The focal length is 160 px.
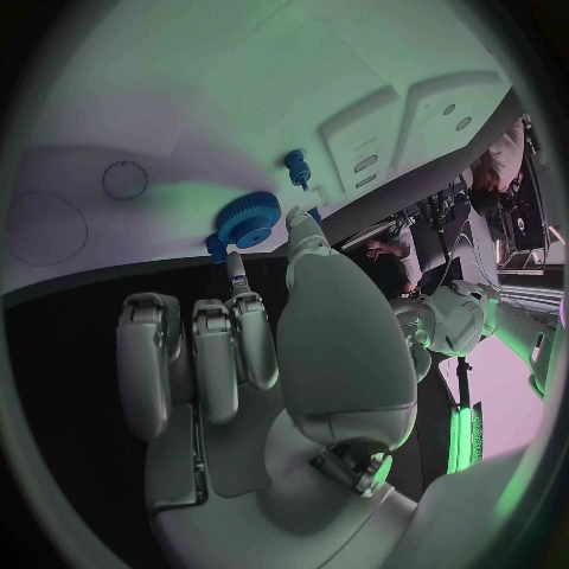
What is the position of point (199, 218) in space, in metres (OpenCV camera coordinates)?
(-0.063, -0.041, 0.112)

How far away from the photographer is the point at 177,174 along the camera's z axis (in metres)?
0.07

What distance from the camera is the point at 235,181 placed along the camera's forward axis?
0.313 ft

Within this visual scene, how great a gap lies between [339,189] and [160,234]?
18.0 centimetres

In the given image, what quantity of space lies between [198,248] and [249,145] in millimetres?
114

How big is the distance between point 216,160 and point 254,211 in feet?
0.17

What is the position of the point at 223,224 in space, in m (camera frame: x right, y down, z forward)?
(-0.045, -0.038, 0.119)

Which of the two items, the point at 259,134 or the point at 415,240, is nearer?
the point at 259,134

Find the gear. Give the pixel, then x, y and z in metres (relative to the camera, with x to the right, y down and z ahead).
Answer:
(247,218), at (-0.027, -0.043, 0.124)

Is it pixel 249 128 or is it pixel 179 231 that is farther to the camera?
pixel 179 231

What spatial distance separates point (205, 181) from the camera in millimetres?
82

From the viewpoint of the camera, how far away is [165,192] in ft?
0.23

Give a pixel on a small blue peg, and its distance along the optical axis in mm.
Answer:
[296, 166], 90 mm

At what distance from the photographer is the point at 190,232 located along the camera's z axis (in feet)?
0.40

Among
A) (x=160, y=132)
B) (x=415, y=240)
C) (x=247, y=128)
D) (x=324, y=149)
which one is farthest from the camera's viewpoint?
(x=415, y=240)

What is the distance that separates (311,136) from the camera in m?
0.08

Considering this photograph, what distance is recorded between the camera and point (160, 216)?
85 mm

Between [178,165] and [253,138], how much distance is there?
40mm

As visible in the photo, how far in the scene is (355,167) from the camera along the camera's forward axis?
4.45 inches
